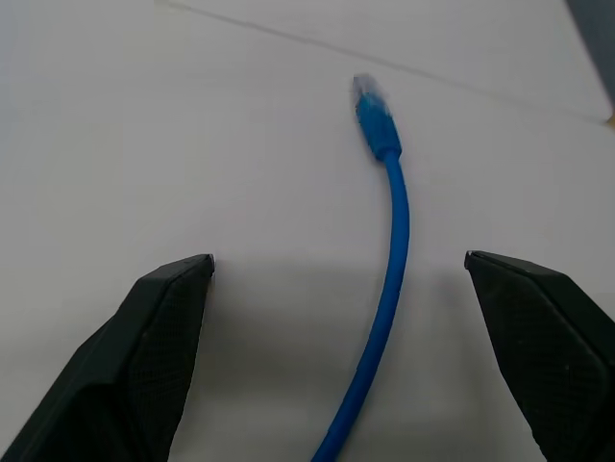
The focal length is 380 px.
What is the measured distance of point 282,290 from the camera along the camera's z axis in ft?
0.34

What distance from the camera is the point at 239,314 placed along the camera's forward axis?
0.10 meters

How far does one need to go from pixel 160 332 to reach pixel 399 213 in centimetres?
7.2

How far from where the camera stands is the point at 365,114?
133 millimetres

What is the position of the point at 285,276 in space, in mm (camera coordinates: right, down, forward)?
(-5, 13, 106)

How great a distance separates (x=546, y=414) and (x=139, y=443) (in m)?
0.07

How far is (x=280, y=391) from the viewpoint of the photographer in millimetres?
92

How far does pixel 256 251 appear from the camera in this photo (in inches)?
4.23

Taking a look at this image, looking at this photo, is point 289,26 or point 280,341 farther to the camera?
point 289,26

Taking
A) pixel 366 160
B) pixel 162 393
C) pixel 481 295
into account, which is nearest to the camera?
pixel 162 393

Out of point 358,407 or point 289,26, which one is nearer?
point 358,407

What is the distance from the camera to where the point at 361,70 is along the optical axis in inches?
6.16

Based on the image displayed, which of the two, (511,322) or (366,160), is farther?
(366,160)

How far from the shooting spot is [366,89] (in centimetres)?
15.0

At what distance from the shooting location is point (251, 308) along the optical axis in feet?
0.33

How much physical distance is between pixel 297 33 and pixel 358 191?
83 mm

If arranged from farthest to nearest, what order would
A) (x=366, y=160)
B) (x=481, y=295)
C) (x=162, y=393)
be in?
(x=366, y=160)
(x=481, y=295)
(x=162, y=393)

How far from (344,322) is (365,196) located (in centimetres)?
4.3

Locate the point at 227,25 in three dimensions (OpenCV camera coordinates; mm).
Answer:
(-31, -85, 155)

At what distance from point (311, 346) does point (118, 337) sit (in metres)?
0.05

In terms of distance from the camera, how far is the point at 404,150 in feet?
0.45

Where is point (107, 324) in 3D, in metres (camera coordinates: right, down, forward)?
(-0.034, 0.016, 0.065)

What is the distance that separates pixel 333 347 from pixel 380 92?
0.10 m
